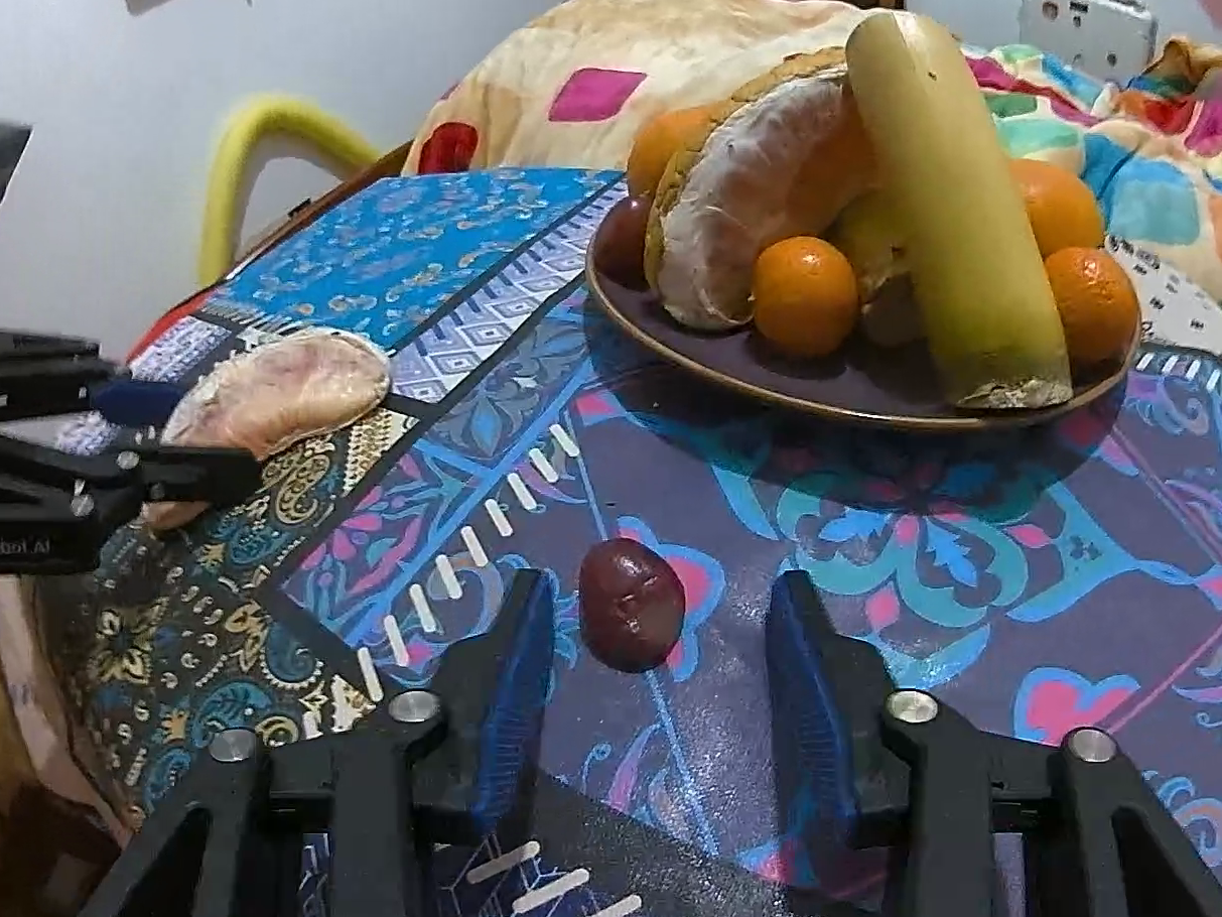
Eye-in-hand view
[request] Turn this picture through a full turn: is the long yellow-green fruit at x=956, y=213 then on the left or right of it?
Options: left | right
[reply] right
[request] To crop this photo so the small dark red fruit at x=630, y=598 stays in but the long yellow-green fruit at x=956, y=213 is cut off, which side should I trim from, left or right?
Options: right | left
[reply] right
